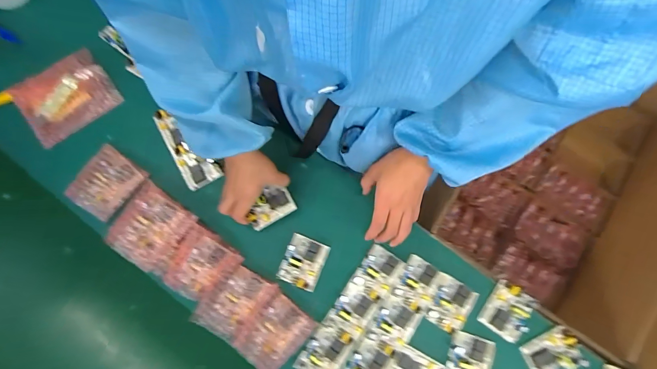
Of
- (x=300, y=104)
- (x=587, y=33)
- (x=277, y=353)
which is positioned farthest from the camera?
(x=277, y=353)

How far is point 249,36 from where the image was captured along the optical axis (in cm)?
33.2

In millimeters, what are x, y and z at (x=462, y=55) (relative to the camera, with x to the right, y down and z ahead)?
(109, -106, 280)

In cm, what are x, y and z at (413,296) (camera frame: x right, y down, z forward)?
(14.3, 18.8, 57.6)

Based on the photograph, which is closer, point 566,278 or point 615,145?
point 566,278

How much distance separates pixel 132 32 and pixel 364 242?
0.48 m

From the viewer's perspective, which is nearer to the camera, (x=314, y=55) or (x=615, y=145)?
(x=314, y=55)

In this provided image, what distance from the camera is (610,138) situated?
902mm

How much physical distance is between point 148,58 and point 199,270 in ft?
1.08

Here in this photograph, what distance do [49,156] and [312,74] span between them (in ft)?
2.00

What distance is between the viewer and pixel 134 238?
0.55 m

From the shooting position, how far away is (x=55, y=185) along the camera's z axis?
0.63 meters

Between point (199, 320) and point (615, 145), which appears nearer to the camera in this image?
point (199, 320)

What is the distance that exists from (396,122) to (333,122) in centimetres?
8.8

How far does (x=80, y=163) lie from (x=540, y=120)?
754 millimetres

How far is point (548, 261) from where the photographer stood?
2.666ft

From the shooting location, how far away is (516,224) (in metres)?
0.84

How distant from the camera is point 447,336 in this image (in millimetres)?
594

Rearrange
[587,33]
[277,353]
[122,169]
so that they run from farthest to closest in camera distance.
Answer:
[122,169], [277,353], [587,33]

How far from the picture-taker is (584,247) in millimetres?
804

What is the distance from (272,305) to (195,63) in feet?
1.26

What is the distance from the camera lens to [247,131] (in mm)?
455

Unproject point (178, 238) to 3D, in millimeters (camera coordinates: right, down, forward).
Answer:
(-250, 91, 573)
